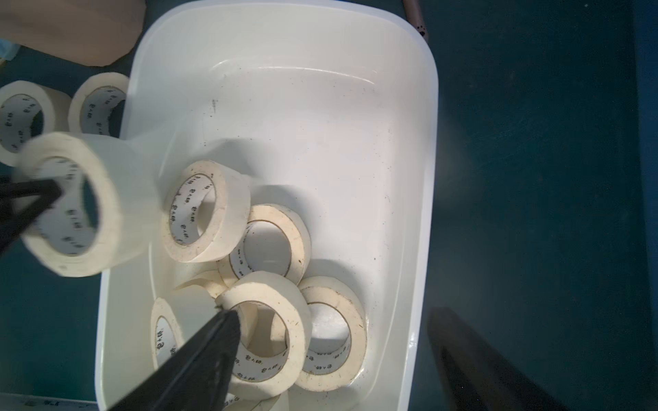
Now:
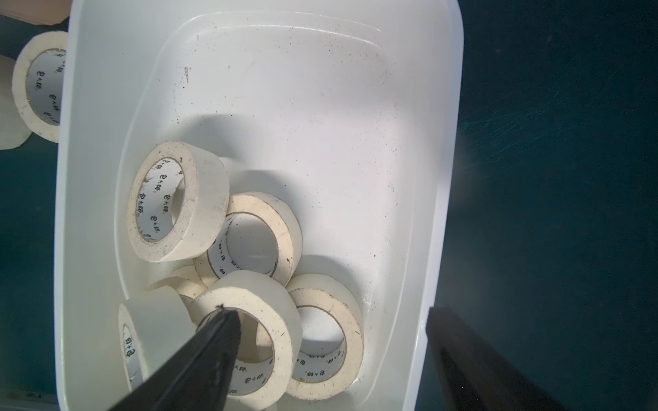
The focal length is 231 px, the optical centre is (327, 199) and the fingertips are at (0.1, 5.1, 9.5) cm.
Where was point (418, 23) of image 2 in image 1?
[405, 67]
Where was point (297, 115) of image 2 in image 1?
[307, 139]
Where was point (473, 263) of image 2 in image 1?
[461, 265]
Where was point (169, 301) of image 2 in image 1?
[199, 296]
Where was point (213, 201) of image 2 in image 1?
[238, 210]
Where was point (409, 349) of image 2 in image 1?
[403, 343]
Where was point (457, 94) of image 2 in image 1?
[434, 118]
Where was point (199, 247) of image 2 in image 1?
[224, 250]
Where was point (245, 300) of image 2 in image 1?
[265, 294]
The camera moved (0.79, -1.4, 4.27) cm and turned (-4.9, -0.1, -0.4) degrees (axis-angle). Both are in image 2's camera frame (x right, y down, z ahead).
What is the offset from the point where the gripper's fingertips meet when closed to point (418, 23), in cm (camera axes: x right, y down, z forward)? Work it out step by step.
Same point in image 1: (405, 67)
Lens distortion: small
Without the rotation = (405, 67) rotated by (4.9, 0.1, 0.4) degrees = (411, 40)
Parallax in y = 40 − 23 = 17 px
Pixels from centre = 40 − 199 = -159 px
Depth = (focal length × move down − pixels from centre × move ahead) / parallax = (231 × (-1.4) − (-159) × 4.27) / 17 = (-323.4 − (-678.93)) / 17 = 355.53 / 17 = 20.9 cm
Right of the camera ≈ 8.3 cm
Down from the camera ≈ -14.9 cm
Offset = (right, down, depth) − fingertips = (8.3, -14.9, 20.9) − (0.1, 5.1, 9.5) = (8.2, -20.0, 11.4) cm
If I closed now, would that point be between the fingertips? no
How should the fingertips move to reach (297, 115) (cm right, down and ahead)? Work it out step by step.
Same point in image 1: (307, 139)
Lens distortion: small
Without the rotation = (307, 139) rotated by (4.9, 0.1, 0.4) degrees = (307, 117)
Parallax in x = 307 − 297 = 10 px
Pixels from centre = 307 − 327 = -20 px
Depth = (focal length × move right − pixels from centre × move ahead) / parallax = (231 × 0.79 − (-20) × 4.27) / 10 = (182.49 − (-85.4)) / 10 = 267.89 / 10 = 26.8 cm
Right of the camera ≈ -3.4 cm
Down from the camera ≈ -9.0 cm
Offset = (right, down, depth) − fingertips = (-3.4, -9.0, 26.8) − (0.1, 5.1, 9.5) = (-3.5, -14.1, 17.3) cm
If I closed now, would that point be between the fingertips? no
